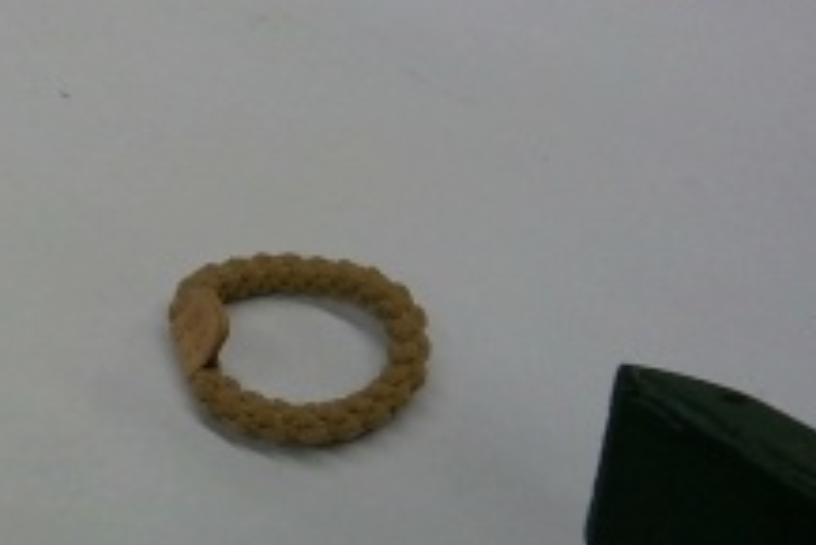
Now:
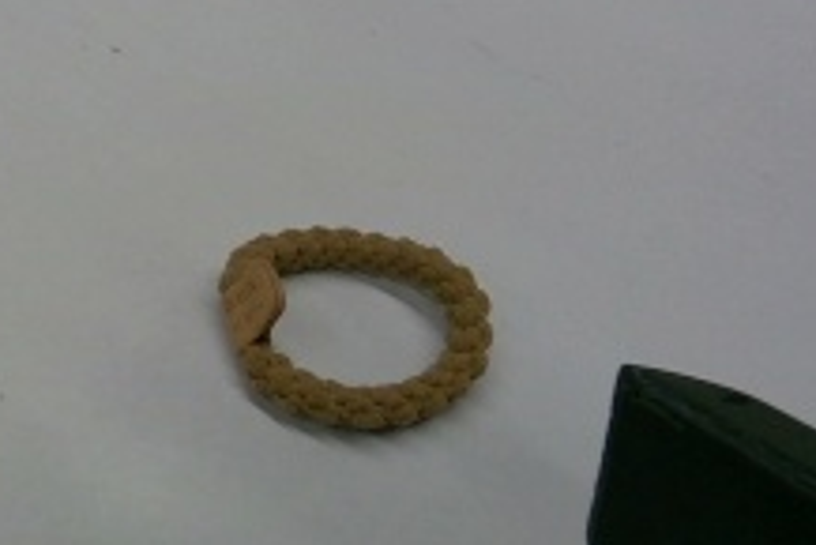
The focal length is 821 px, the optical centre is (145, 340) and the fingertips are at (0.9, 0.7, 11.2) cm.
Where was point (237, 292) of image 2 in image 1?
[185, 320]
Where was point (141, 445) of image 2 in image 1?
[98, 471]
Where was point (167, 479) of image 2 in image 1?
[125, 503]
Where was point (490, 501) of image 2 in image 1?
[436, 507]
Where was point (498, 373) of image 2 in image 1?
[437, 384]
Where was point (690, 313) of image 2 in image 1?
[619, 316]
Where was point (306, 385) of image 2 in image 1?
[253, 405]
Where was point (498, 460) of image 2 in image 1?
[444, 468]
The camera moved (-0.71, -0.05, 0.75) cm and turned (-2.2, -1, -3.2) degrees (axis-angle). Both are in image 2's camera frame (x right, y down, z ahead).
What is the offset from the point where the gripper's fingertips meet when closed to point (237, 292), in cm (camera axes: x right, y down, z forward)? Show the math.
Match in image 1: (185, 320)
Lens distortion: small
Corrected for the turn = (185, 320) rotated by (2.2, 1, 3.2) degrees = (201, 291)
Shift in x = 201 - 237 = -36 px
Pixels from centre = 201 - 145 = 56 px
Depth = (focal length * move right - pixels from centre * move ahead) / shift = (821 * (-0.71) - 56 * 0.75) / (-36) = (-582.91 - 42) / (-36) = -624.91 / (-36) = 17.4 cm
Right of the camera = (x - centre x) * depth / focal length = (237 - 145) * 17.4 / 821 = 1.9 cm
Down from the camera = (y - centre y) * depth / focal length = (292 - 340) * 17.4 / 821 = -1.0 cm
Offset = (right, down, depth) - fingertips = (1.9, -1.0, 17.4) - (0.9, 0.7, 11.2) = (1.0, -1.7, 6.2) cm
Is that point where the fingertips would close? no
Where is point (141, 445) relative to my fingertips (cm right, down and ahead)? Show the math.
Match in image 1: (98, 471)
Lens distortion: small
Corrected for the turn = (98, 471) rotated by (2.2, 1, 3.2) degrees = (106, 436)
Shift in x = 106 - 141 = -35 px
Pixels from centre = 106 - 145 = -39 px
Depth = (focal length * move right - pixels from centre * move ahead) / shift = (821 * (-0.71) - (-39) * 0.75) / (-35) = (-582.91 - (-29.25)) / (-35) = -553.66 / (-35) = 15.8 cm
Right of the camera = (x - centre x) * depth / focal length = (141 - 145) * 15.8 / 821 = -0.1 cm
Down from the camera = (y - centre y) * depth / focal length = (445 - 340) * 15.8 / 821 = 2.0 cm
Offset = (right, down, depth) - fingertips = (-0.1, 2.0, 15.8) - (0.9, 0.7, 11.2) = (-1.0, 1.3, 4.6) cm
Is that point where the fingertips would close? no
